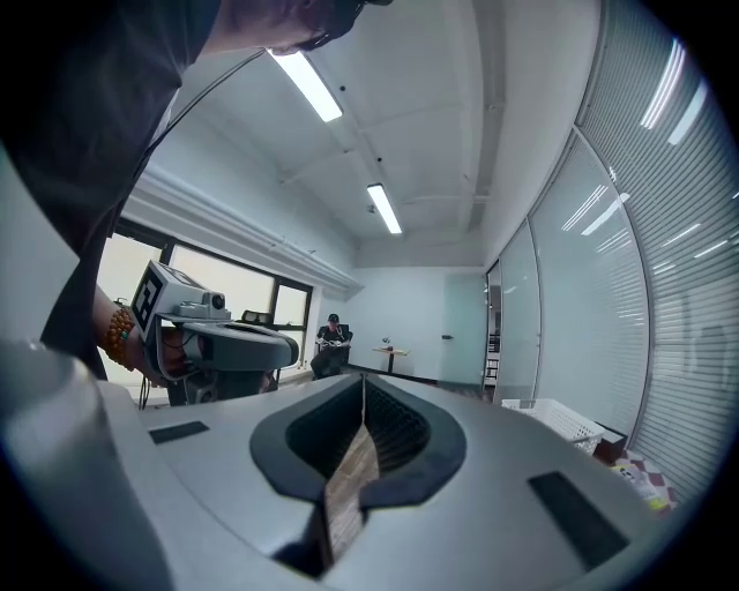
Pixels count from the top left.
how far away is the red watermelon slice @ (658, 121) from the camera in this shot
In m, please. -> This image doesn't seem to have a red watermelon slice in it.
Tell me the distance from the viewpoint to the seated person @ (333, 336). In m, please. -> About 2.89 m.
